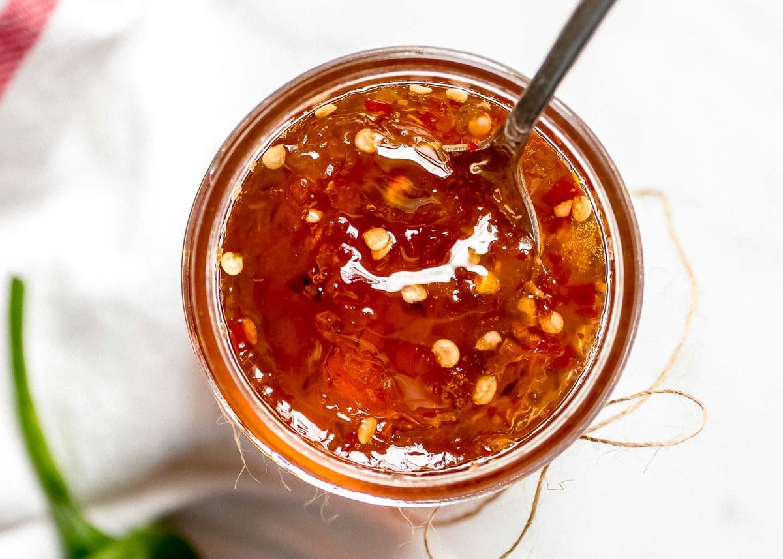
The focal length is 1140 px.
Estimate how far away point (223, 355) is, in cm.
18.2
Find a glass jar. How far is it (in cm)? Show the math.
Position in the image: (216, 332)
Endpoints: (204, 182), (614, 379)
Apparent size = √((614 - 204)² + (379 - 182)²) = 455 px
Real size ≈ 7.3 cm
Depth = focal length × real size / apparent size = 1140 × 7.3 / 455 = 18.3 cm
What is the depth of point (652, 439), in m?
0.213
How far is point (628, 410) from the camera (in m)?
0.210
